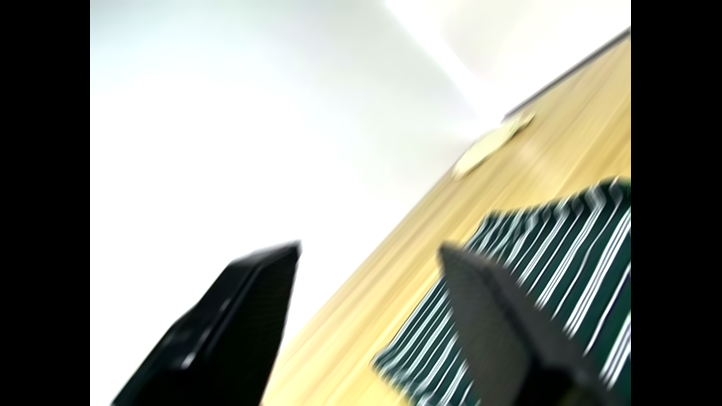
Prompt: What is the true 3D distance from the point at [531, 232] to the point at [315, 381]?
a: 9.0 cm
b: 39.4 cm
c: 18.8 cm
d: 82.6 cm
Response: b: 39.4 cm

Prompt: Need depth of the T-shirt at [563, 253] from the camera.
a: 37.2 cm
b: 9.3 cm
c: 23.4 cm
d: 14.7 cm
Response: c: 23.4 cm

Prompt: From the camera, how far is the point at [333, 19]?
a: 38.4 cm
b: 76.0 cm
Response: b: 76.0 cm

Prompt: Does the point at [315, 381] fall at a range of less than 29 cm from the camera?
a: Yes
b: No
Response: b: No

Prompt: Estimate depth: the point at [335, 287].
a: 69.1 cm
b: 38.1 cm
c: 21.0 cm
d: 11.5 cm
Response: a: 69.1 cm

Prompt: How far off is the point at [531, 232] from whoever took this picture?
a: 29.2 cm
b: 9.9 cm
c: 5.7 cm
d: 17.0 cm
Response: a: 29.2 cm

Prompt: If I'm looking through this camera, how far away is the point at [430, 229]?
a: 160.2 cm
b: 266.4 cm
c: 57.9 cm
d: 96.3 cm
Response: c: 57.9 cm

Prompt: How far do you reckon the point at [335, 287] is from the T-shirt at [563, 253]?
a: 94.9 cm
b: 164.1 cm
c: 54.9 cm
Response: c: 54.9 cm

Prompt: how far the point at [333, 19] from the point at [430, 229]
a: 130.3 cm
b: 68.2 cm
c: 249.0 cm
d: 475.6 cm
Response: b: 68.2 cm

